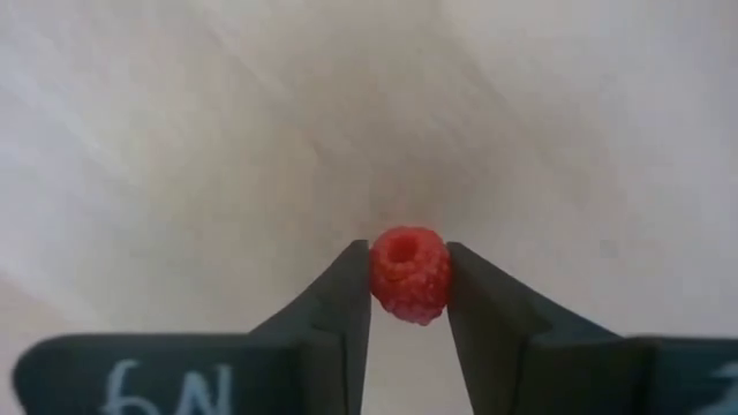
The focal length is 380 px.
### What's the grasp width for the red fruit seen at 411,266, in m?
Looks like 0.019 meters.

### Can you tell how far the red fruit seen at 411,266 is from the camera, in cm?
Roughly 9.0 centimeters.

